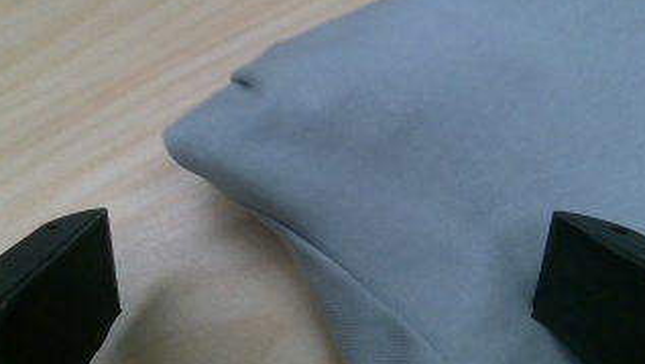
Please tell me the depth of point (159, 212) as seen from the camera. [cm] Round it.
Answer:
11
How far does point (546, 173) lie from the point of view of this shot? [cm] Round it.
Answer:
11
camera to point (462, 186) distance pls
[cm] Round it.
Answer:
10
